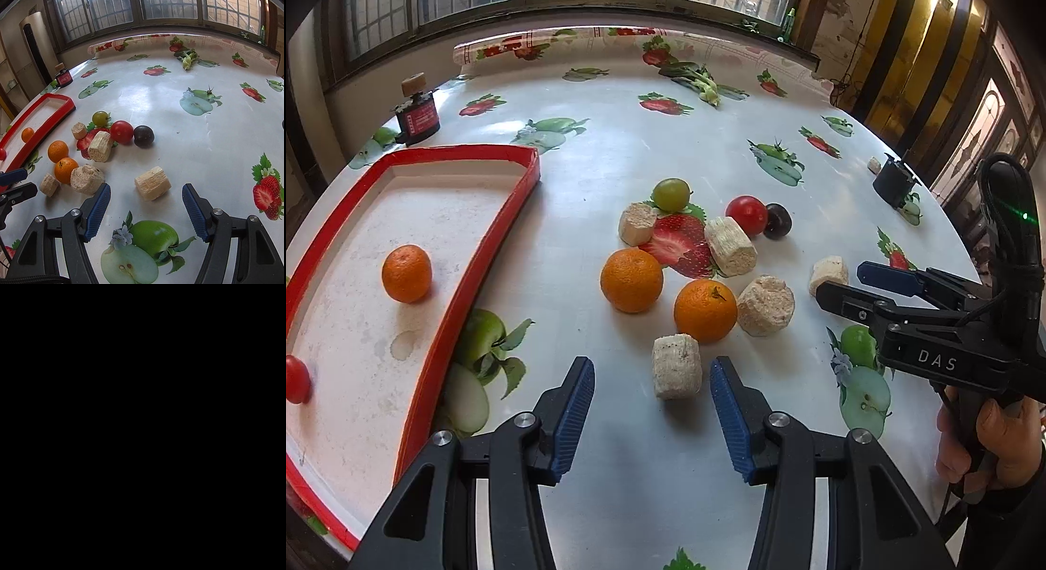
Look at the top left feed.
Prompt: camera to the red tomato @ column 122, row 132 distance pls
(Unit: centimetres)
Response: 16.5cm.

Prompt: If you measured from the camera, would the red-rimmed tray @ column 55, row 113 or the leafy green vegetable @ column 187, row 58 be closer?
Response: The red-rimmed tray.

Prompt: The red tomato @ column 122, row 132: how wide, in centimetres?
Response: 3.3cm.

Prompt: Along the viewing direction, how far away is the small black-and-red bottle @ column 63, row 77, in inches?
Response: 14.2in.

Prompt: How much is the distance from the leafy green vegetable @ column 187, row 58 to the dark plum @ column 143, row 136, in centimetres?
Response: 31.0cm.

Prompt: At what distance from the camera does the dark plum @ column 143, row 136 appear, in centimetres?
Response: 16.4cm.

